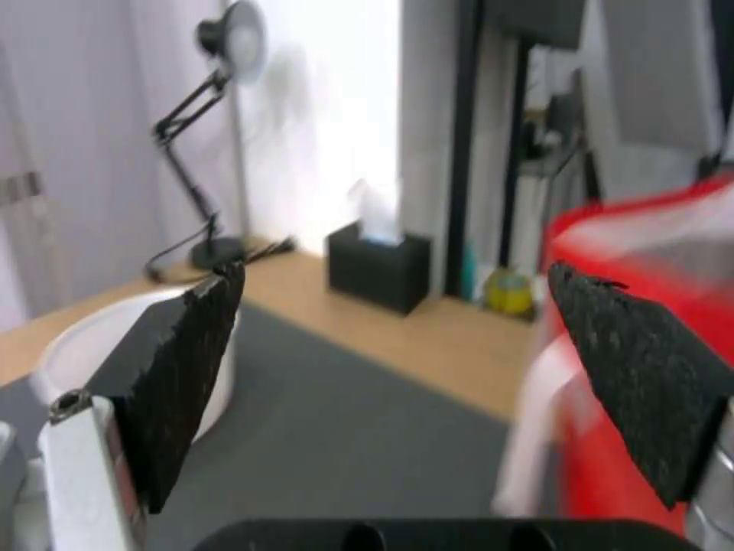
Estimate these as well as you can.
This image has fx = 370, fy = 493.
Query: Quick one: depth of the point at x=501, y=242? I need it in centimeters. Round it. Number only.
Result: 140
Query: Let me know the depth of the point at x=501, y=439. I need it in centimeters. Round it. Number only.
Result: 49
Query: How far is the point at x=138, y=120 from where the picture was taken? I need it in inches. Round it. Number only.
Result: 47
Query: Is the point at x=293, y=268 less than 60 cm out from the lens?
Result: nope
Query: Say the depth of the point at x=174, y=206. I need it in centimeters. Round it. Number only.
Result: 129
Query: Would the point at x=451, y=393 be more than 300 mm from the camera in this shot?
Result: yep
